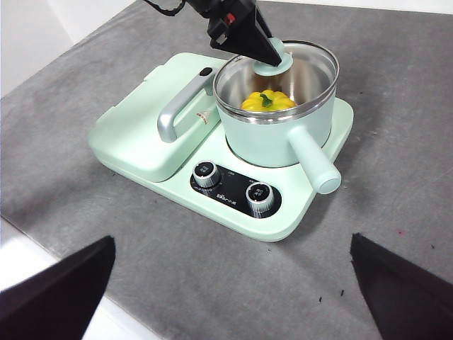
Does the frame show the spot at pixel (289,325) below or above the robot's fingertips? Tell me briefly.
The spot at pixel (289,325) appears below the robot's fingertips in the frame.
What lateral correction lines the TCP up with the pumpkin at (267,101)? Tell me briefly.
Roughly 44 millimeters right.
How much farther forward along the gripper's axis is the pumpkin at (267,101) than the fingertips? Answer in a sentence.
The pumpkin at (267,101) is 292 millimeters ahead.
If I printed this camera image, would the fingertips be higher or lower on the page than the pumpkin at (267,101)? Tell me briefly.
The fingertips are lower in the camera image.
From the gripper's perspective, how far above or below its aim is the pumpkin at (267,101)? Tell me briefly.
Approximately 7 millimeters up.
